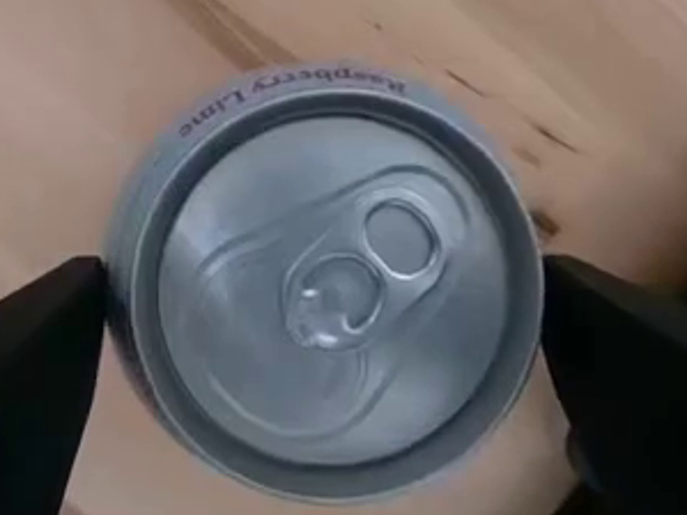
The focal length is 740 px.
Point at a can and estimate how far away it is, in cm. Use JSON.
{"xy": [322, 256], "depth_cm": 9.6}
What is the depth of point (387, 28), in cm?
21.1
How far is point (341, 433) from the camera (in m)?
0.097
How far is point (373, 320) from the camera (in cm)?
9.7
